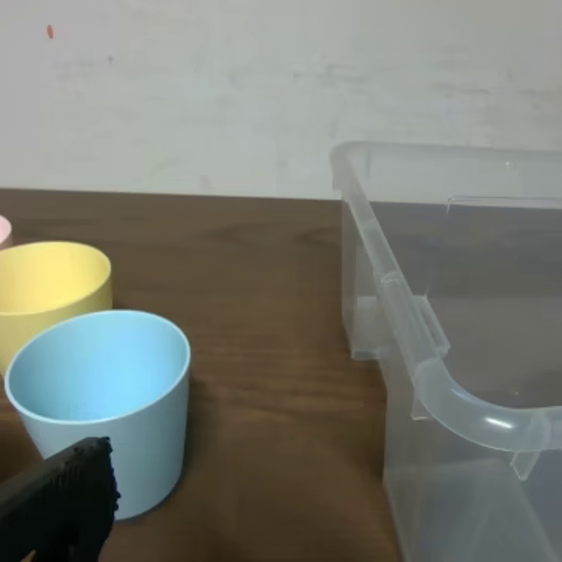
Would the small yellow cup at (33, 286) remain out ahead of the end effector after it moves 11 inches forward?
No.
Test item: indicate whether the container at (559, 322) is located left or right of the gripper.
Right, judging by the image.
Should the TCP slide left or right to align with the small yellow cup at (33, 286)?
I'd say left.
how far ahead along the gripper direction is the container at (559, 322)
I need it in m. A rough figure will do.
Estimated 0.30 metres.
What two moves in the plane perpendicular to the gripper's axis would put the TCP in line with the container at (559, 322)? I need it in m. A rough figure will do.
The in-plane displacement from the gripper axis to the container at (559, 322) amounts to 0.18 metres right and 0.15 metres down.
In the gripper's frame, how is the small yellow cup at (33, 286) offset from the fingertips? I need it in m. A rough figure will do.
You'd move 0.19 metres left, 0.07 metres down and 0.21 metres forward.
